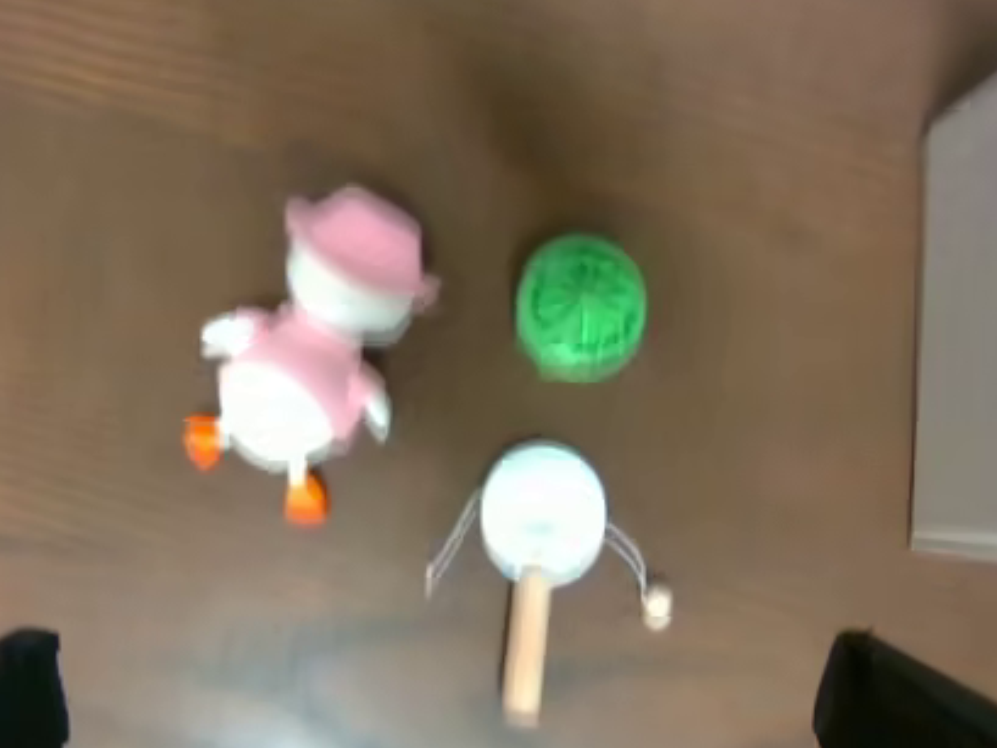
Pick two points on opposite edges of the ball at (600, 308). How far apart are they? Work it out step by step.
True span ≈ 5.2 cm
Opposite edges: (515, 308), (647, 308)
Apparent span = 647 - 515 = 132 px
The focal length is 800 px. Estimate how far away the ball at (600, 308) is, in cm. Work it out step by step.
Distance = focal length × true span / apparent span = 800 × 5.2 / 132 = 31.5 cm
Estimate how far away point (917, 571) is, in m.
0.33
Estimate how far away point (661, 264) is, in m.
0.34
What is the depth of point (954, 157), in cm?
32.7
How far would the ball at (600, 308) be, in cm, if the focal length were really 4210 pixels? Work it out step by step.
Distance = focal length × true span / apparent span = 4210 × 5.2 / 132 = 165.8 cm
